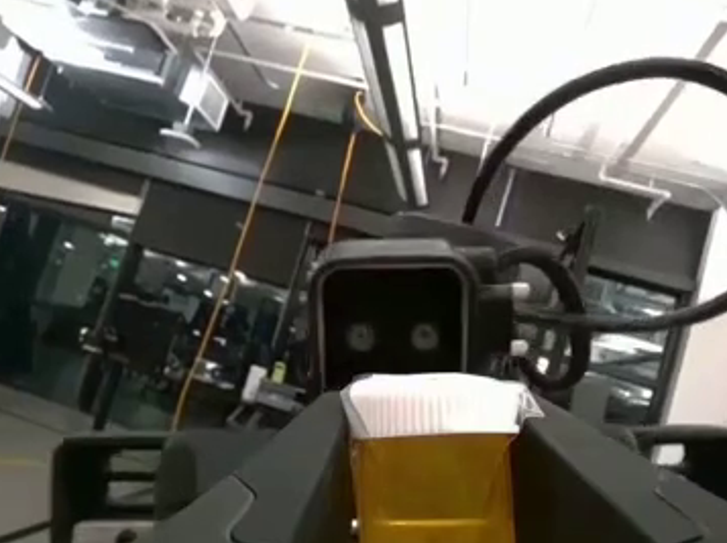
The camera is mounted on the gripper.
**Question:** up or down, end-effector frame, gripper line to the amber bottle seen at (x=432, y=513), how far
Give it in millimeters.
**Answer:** down by 5

